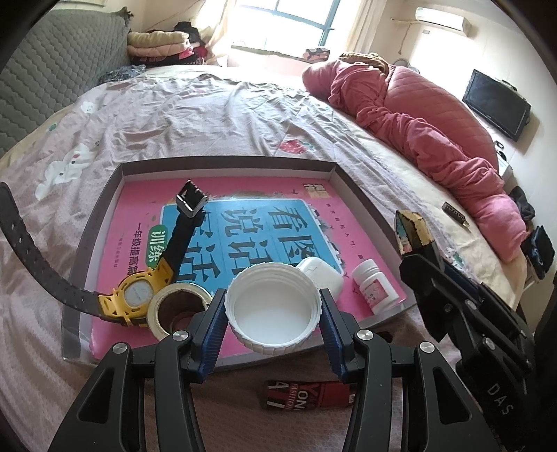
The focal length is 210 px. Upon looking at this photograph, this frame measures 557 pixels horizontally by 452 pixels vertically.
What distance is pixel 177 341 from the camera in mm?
72

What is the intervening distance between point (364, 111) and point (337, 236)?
0.677 m

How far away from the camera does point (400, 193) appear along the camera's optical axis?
0.370 meters

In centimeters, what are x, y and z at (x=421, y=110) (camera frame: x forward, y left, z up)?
(59.2, -58.6, 51.4)

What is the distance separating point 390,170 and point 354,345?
500mm

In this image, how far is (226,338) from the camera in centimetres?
13.9

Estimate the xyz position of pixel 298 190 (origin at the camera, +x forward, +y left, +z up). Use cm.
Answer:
(28.0, -3.2, 6.5)

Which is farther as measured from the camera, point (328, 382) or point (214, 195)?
point (214, 195)

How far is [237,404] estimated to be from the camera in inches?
4.45

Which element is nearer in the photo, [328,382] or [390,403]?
[390,403]

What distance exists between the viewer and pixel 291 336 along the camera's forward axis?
0.102 m

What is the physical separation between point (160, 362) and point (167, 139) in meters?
0.367

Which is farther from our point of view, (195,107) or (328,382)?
(195,107)

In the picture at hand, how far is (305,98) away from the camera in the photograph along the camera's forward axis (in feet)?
2.144

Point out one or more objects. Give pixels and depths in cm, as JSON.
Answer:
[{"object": "white earbud case", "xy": [322, 275], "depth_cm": 16.7}, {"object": "pink quilt", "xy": [435, 115], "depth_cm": 57.2}, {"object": "shallow box tray", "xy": [362, 195], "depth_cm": 25.8}, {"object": "small white pill bottle", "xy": [374, 287], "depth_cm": 16.7}, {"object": "black strap", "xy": [134, 296], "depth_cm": 12.5}, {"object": "tape roll", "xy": [176, 308], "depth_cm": 12.8}]

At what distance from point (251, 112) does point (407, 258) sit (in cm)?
49.0

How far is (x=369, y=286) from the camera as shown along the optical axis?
170mm

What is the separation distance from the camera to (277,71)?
7.072ft
